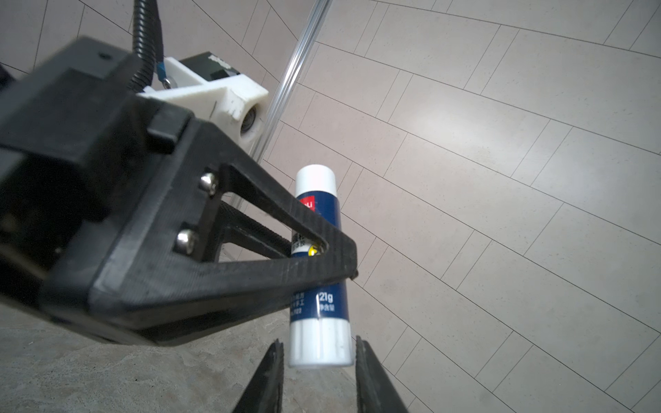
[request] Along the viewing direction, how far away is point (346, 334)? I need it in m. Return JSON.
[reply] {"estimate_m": 0.092}
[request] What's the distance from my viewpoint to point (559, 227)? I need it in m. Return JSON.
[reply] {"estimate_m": 0.461}
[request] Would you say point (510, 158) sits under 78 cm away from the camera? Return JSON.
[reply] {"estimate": true}
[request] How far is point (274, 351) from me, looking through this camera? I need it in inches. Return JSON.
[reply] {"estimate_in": 3.4}
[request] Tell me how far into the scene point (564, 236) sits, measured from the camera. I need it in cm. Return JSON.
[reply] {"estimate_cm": 45.7}
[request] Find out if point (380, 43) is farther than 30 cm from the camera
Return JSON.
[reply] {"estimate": true}
